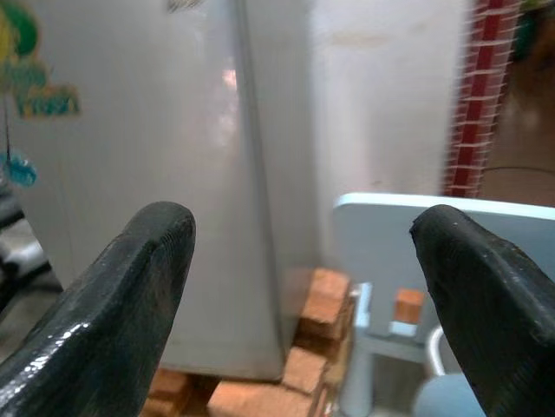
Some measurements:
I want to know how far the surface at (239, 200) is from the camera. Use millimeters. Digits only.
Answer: 524
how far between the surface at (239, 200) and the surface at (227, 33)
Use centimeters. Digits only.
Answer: 22
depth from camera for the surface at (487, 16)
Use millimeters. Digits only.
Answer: 621
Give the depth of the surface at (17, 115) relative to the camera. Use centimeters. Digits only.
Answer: 56
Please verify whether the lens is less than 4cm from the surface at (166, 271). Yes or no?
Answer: no
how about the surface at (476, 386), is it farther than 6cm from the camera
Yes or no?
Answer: yes
